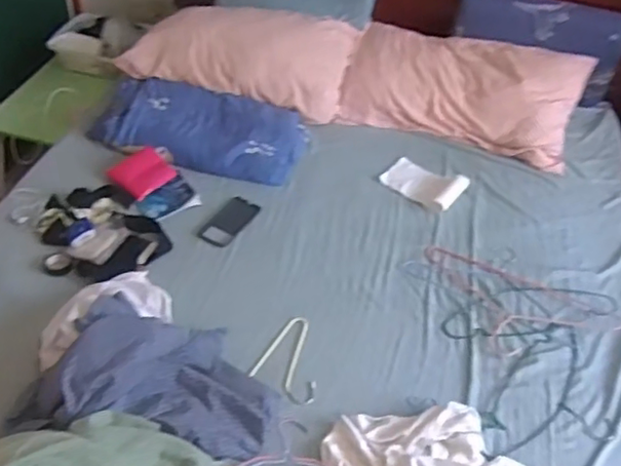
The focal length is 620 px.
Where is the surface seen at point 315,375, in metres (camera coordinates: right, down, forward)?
(0.010, 0.274, 1.200)

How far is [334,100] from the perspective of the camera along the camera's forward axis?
1809 mm

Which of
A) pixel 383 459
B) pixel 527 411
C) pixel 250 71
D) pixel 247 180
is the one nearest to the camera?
pixel 383 459

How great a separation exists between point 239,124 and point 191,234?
0.37 meters

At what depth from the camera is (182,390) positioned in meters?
1.08

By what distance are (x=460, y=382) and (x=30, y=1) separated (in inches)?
72.86

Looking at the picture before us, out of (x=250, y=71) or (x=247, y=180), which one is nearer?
(x=247, y=180)

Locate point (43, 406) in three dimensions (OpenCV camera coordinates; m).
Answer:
(-0.450, 0.294, 1.034)

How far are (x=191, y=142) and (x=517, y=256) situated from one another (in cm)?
86.7

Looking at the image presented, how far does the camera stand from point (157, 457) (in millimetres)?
994

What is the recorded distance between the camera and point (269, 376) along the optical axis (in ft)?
3.86

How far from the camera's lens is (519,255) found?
1509 mm

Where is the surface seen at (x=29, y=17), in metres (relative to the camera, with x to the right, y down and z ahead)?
(-0.948, -0.725, 2.070)

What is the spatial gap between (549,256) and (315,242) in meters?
0.56

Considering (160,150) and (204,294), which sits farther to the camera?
(160,150)

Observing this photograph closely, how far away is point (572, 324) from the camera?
4.430 feet

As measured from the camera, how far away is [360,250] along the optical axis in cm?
146.0

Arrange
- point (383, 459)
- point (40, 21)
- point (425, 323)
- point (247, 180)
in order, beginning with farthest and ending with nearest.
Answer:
1. point (40, 21)
2. point (247, 180)
3. point (425, 323)
4. point (383, 459)

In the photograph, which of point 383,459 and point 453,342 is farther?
point 453,342

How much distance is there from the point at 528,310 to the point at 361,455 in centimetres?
54.4

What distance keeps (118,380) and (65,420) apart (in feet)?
0.34

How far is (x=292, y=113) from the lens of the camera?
5.799 ft

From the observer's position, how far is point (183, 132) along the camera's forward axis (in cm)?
164.9
